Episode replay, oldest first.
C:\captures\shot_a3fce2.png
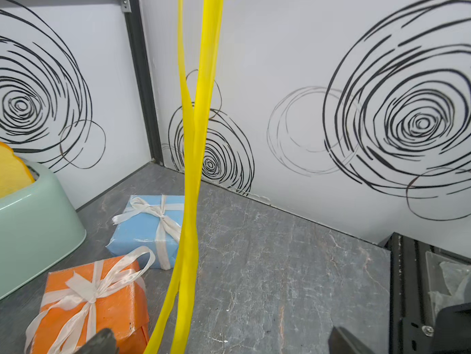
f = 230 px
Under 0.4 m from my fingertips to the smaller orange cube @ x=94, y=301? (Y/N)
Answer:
Y.
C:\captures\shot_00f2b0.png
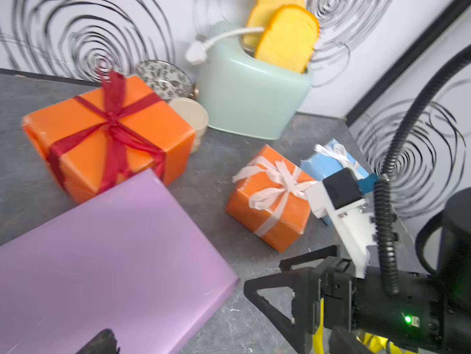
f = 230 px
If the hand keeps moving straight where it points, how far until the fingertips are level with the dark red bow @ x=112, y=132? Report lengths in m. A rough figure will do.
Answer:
0.25
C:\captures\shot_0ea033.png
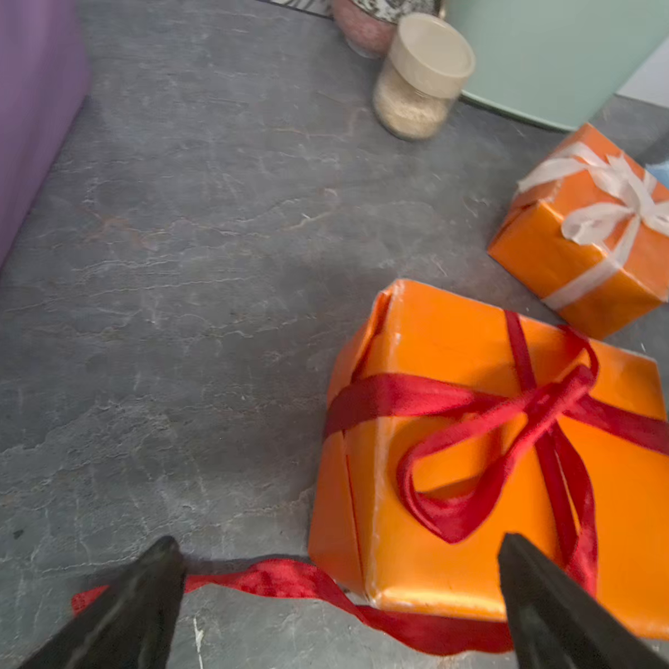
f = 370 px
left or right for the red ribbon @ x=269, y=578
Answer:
left
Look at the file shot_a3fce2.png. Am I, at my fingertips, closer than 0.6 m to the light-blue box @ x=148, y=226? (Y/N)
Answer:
Y.
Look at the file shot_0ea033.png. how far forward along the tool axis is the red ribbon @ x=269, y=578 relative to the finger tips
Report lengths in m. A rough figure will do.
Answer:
0.08
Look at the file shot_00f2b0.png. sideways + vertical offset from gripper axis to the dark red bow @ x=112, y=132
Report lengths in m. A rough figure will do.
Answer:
left 0.15; up 0.03
